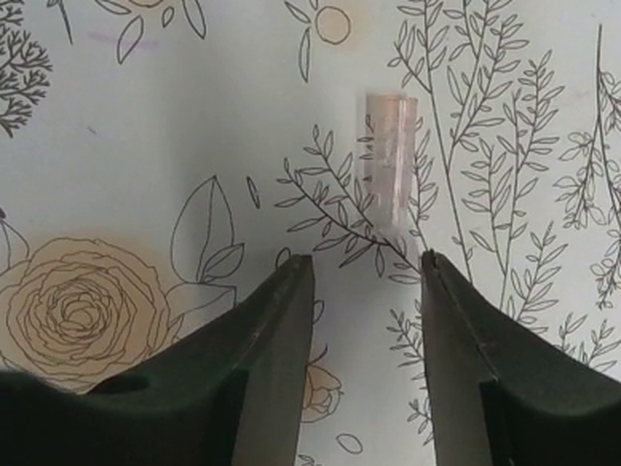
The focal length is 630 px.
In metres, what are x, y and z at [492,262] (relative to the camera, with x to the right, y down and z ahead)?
(0.048, 0.008, 0.163)

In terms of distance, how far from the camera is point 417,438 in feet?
0.572

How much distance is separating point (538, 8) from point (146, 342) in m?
0.125

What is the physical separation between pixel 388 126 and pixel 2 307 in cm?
9.7

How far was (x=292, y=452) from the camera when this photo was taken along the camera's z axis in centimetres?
11.8

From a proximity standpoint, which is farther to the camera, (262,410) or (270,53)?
(270,53)

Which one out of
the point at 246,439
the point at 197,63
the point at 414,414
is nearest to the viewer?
the point at 246,439

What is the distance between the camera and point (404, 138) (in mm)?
150

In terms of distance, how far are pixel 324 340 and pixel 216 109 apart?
6.4 cm

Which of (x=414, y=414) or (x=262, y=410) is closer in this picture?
(x=262, y=410)

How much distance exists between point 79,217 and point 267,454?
0.079 metres

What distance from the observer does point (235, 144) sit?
0.475 ft

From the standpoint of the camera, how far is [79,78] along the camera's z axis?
0.136 meters

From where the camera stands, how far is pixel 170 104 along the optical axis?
14.0 centimetres

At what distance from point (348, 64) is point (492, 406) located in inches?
3.85

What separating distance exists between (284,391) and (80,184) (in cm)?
7.0

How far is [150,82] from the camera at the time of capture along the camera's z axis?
0.138 meters

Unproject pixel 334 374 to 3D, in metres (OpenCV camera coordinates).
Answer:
(0.006, 0.036, 0.165)

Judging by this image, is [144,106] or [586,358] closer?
[144,106]

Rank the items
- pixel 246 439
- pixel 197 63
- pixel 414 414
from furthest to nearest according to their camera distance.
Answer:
pixel 414 414 → pixel 197 63 → pixel 246 439

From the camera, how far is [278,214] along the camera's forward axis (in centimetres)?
15.1

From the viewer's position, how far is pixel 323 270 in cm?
15.7

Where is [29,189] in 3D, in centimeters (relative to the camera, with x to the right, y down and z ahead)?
(-6.1, -1.0, 14.1)
